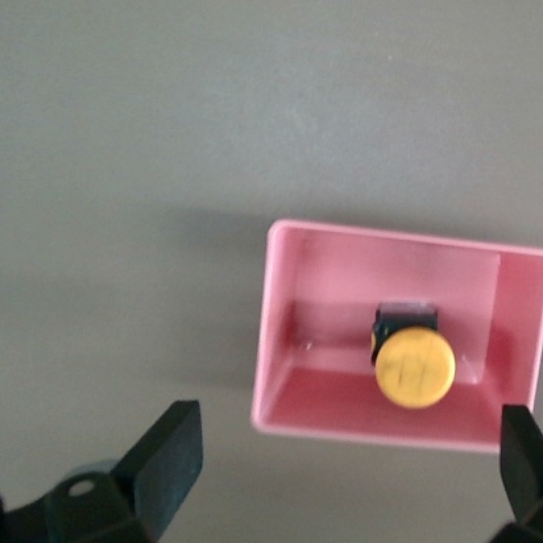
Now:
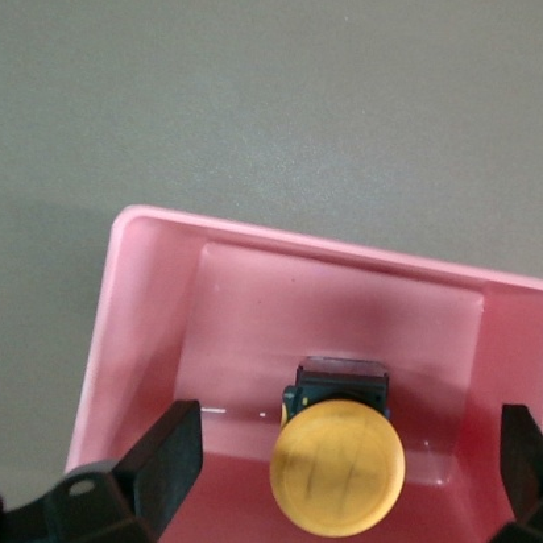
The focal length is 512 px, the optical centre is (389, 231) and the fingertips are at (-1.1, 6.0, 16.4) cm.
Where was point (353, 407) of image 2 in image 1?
[422, 333]
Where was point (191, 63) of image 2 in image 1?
[280, 100]
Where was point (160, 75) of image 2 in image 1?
[259, 111]
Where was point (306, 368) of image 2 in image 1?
[382, 311]
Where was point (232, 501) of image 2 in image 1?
[341, 397]
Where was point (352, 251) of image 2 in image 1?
[408, 237]
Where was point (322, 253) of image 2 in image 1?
[387, 237]
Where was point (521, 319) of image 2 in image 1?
[524, 273]
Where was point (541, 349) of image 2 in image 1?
[537, 292]
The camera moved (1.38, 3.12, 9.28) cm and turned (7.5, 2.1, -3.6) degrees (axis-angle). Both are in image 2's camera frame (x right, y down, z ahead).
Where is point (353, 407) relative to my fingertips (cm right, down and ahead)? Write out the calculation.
Match in image 1: (422, 333)
Lens distortion: small
Corrected for the turn = (422, 333) rotated by (-7.5, -2.1, 3.6) degrees = (395, 406)
Shift in x = 395 - 353 = 42 px
Pixels from centre = 395 - 389 = 6 px
Depth = (focal length * move right - pixels from centre * move ahead) / shift = (512 * 1.38 - 6 * 9.28) / 42 = (706.56 - 55.68) / 42 = 650.88 / 42 = 15.5 cm
Right of the camera = (x - centre x) * depth / focal length = (353 - 389) * 15.5 / 512 = -1.1 cm
Down from the camera = (y - centre y) * depth / focal length = (407 - 231) * 15.5 / 512 = 5.3 cm
From the fingertips = (right, down, depth) - fingertips = (-1.1, 5.3, 15.5) - (-1.1, 6.0, 16.4) = (0.0, -0.7, -0.9) cm
Between the fingers? yes
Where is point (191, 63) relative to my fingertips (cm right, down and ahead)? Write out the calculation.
Match in image 1: (280, 100)
Lens distortion: small
Corrected for the turn = (280, 100) rotated by (-7.5, -2.1, 3.6) degrees = (269, 162)
Shift in y = 162 - 63 = 99 px
Pixels from centre = 162 - 231 = -69 px
Depth = (focal length * move down - pixels from centre * move ahead) / shift = (512 * 3.12 - (-69) * 9.28) / 99 = (1597.44 - (-640.32)) / 99 = 2237.76 / 99 = 22.6 cm
Right of the camera = (x - centre x) * depth / focal length = (191 - 389) * 22.6 / 512 = -8.7 cm
Down from the camera = (y - centre y) * depth / focal length = (63 - 231) * 22.6 / 512 = -7.4 cm
From the fingertips = (right, down, depth) - fingertips = (-8.7, -7.4, 22.6) - (-1.1, 6.0, 16.4) = (-7.6, -13.4, 6.2) cm
Between the fingers? no
